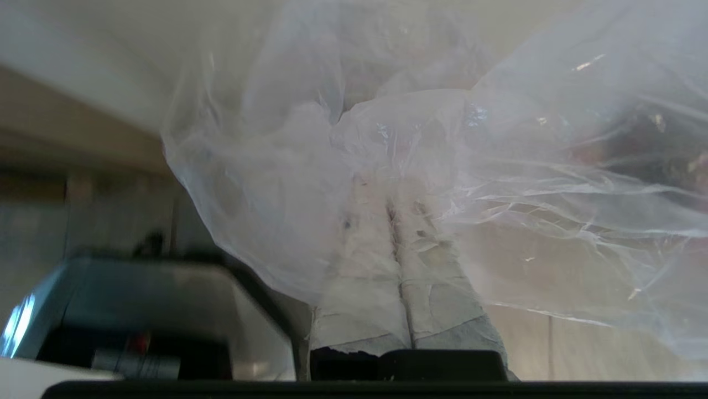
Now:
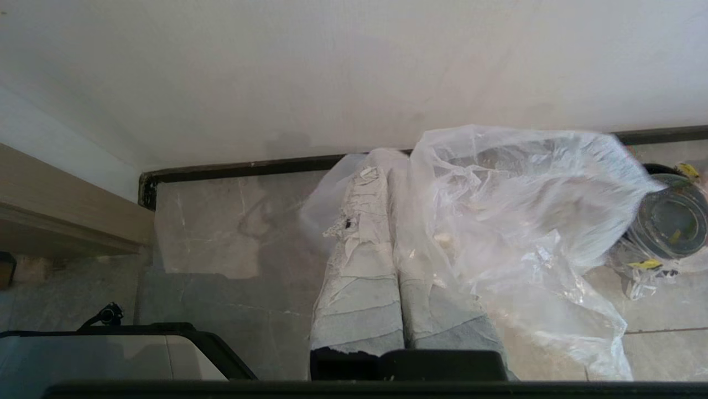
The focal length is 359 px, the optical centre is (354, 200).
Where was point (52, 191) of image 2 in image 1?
[106, 133]
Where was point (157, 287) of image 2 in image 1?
[191, 215]
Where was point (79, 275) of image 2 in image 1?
[123, 197]
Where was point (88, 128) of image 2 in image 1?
[134, 72]
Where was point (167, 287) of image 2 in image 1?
[200, 216]
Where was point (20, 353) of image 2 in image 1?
[93, 268]
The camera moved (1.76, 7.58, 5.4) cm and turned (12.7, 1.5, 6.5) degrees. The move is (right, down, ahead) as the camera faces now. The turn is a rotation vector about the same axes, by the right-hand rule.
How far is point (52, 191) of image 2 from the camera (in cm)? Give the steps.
In image 1: (106, 133)
Lens distortion: small
With the camera's turn undone = (106, 133) rotated by (-12.7, -1.5, -6.5) degrees = (92, 242)
Parallax in y = 242 − 191 = 51 px
Pixels from centre = 242 − 200 = 42 px
Depth = (focal length × move down − pixels from centre × move ahead) ÷ parallax = (359 × 7.58 − 42 × 5.4) ÷ 51 = (2721.22 − 226.8) ÷ 51 = 2494.42 ÷ 51 = 48.9 cm
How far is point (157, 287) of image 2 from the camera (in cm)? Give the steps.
In image 1: (191, 215)
Lens distortion: small
With the camera's turn undone = (191, 215) rotated by (-12.7, -1.5, -6.5) degrees = (180, 318)
Parallax in y = 318 − 287 = 31 px
Pixels from centre = 318 − 200 = 118 px
Depth = (focal length × move down − pixels from centre × move ahead) ÷ parallax = (359 × 7.58 − 118 × 5.4) ÷ 31 = (2721.22 − 637.2) ÷ 31 = 2084.02 ÷ 31 = 67.2 cm
